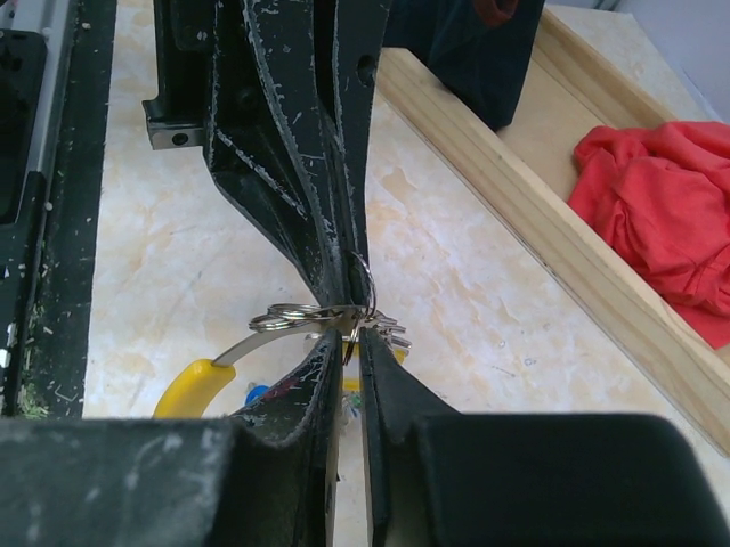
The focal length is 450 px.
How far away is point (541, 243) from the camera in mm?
386

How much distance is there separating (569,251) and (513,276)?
0.160 feet

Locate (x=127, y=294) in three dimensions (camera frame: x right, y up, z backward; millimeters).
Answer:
(-164, -12, -306)

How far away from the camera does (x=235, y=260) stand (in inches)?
13.22

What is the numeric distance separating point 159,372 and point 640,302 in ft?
1.146

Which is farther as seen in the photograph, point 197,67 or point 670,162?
point 670,162

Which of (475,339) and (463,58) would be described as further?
(463,58)

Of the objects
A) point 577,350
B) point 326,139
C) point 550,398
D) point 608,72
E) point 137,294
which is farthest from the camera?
point 608,72

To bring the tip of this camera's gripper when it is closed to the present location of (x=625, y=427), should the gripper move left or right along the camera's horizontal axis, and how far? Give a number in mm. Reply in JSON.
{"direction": "right", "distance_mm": 24}

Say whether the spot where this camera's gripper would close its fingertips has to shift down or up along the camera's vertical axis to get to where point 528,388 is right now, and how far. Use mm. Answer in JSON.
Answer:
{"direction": "down", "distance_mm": 64}

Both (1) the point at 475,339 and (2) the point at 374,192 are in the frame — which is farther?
(2) the point at 374,192

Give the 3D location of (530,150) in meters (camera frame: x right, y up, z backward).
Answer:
(0.172, 0.131, -0.462)

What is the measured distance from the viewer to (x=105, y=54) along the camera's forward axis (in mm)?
417

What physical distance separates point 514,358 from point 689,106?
48.7 centimetres

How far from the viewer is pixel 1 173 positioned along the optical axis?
0.318 metres

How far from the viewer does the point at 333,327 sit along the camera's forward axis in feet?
0.496

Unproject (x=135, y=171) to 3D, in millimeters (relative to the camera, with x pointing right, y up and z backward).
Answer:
(-184, 85, -354)

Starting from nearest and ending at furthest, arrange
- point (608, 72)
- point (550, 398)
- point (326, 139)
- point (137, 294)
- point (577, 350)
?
point (326, 139) < point (137, 294) < point (550, 398) < point (577, 350) < point (608, 72)

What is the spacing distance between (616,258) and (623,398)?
0.365ft

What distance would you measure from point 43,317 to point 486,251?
34.1cm

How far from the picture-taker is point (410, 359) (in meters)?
0.328

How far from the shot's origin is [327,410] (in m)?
0.081

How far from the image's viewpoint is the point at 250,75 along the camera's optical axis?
14.4 cm

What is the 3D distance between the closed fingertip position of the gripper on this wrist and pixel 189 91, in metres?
0.107

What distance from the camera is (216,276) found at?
32.6 centimetres

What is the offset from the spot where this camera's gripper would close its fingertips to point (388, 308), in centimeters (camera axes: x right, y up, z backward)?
(2.2, -0.4, -19.4)

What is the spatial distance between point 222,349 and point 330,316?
6.91 inches
